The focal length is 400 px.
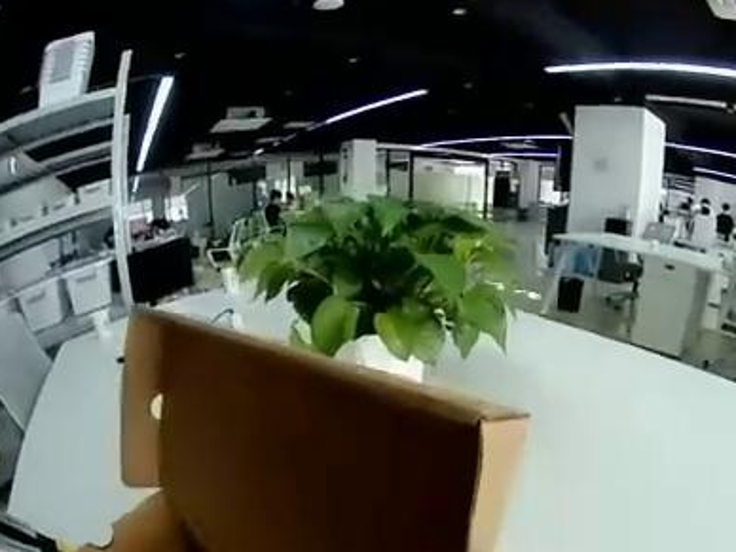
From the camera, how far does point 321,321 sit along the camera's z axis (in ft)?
1.380

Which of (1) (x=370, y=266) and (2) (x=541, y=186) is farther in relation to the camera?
(2) (x=541, y=186)

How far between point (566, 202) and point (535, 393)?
18.334 feet

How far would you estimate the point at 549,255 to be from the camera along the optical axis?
4.746 metres

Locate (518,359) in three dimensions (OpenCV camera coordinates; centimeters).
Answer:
(28.0, 15.2, 69.4)

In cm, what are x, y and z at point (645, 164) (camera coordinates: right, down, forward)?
(349.2, -174.5, 427.8)

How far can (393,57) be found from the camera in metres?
4.079

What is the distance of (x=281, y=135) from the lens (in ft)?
20.121

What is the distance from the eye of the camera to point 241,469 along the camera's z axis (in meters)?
0.190

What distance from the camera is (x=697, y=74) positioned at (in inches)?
119.44

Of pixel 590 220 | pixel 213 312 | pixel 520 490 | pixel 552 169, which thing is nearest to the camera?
pixel 520 490

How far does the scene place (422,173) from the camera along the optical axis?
618.1 centimetres

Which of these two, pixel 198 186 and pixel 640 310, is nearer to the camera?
pixel 640 310

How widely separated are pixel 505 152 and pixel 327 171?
2837 mm

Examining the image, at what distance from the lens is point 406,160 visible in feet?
20.343

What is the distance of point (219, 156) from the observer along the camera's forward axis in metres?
5.820

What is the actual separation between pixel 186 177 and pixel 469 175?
4.348m

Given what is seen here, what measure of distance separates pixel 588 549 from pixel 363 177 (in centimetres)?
627.4

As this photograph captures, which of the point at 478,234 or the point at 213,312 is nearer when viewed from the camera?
the point at 478,234

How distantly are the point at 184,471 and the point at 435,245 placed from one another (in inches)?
14.48

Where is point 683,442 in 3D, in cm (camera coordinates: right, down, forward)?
(42.4, 21.0, 38.0)

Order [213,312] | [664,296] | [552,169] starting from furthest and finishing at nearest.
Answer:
[552,169], [664,296], [213,312]

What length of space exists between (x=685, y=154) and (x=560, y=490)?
678.6 centimetres
